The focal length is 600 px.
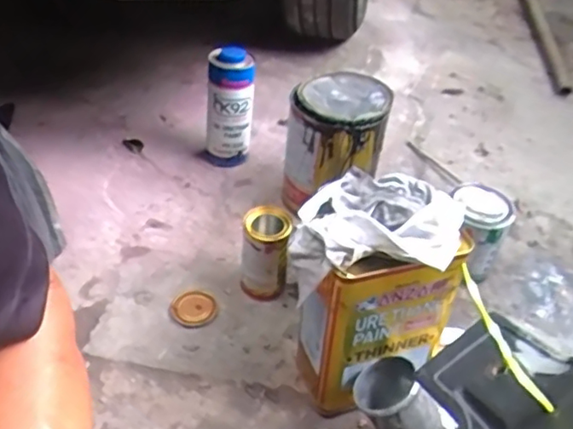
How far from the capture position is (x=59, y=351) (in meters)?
0.293

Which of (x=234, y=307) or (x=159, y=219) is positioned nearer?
(x=234, y=307)

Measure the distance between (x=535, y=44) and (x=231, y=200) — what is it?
3.413ft

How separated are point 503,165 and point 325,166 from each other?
43.6 cm

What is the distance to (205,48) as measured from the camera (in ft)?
4.234

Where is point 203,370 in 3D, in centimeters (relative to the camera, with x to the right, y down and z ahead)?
(-11.2, 21.1, 81.6)

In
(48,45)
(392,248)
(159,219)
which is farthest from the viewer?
(48,45)

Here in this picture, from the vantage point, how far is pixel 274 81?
1384 millimetres

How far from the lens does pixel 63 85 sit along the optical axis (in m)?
1.369

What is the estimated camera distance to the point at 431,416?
689 millimetres

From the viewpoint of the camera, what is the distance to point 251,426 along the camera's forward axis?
763mm

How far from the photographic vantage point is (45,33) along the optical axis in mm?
1315

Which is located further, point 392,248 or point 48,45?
point 48,45

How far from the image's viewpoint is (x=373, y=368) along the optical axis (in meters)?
0.719

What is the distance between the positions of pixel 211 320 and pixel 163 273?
12.5cm

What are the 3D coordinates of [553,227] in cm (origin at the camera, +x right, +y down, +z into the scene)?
(48.3, 2.4, 109.3)

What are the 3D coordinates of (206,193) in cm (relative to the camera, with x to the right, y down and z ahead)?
(-14.2, -3.7, 108.1)

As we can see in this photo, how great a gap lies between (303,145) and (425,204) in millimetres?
337

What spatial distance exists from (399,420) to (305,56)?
1.029 m

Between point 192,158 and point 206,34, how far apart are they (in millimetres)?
281

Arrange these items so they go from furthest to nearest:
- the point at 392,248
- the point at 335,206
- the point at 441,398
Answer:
1. the point at 335,206
2. the point at 392,248
3. the point at 441,398

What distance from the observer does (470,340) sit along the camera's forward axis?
36.9 cm

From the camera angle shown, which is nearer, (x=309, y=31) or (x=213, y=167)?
(x=213, y=167)
